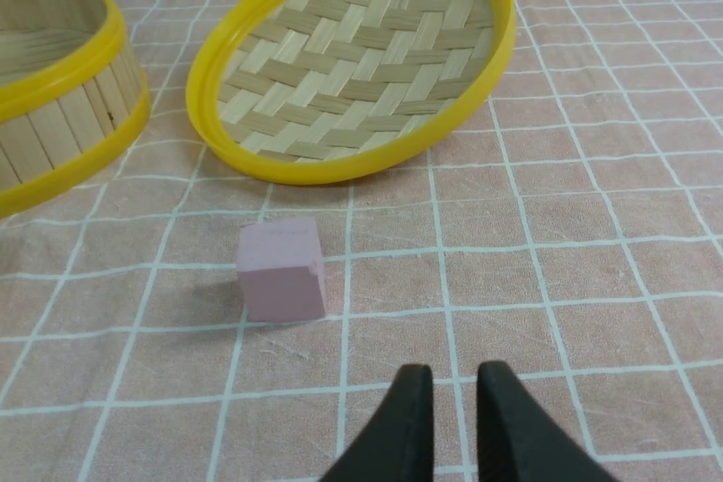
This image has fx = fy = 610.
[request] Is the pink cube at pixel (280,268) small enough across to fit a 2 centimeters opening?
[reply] no
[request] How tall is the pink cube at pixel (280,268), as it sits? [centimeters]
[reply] around 3.4 centimeters
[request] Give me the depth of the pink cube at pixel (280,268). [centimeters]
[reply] around 26.0 centimeters
